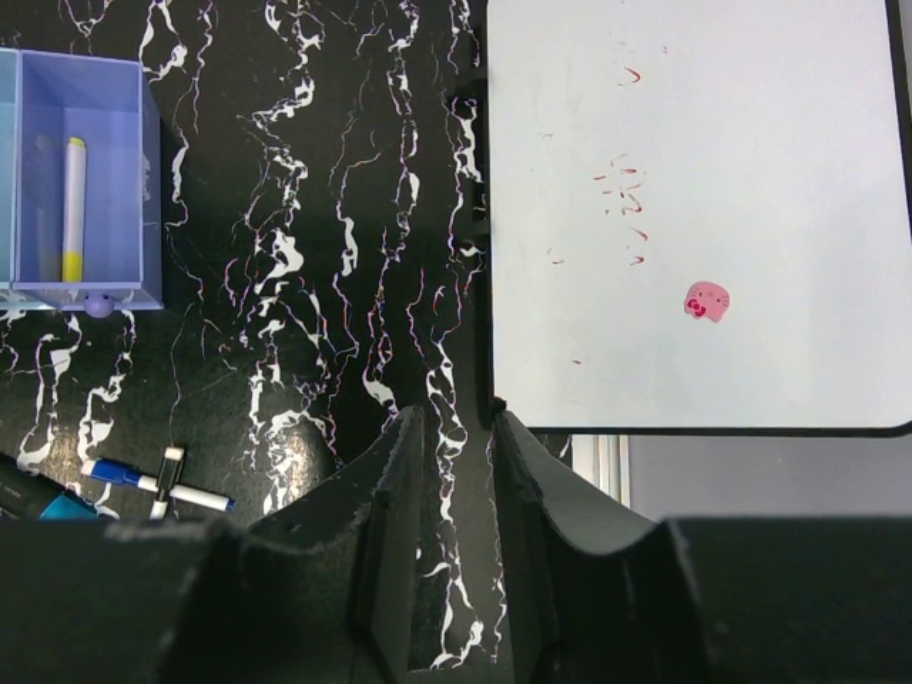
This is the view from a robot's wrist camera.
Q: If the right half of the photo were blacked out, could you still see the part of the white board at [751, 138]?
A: no
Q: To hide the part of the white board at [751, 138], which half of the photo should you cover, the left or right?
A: right
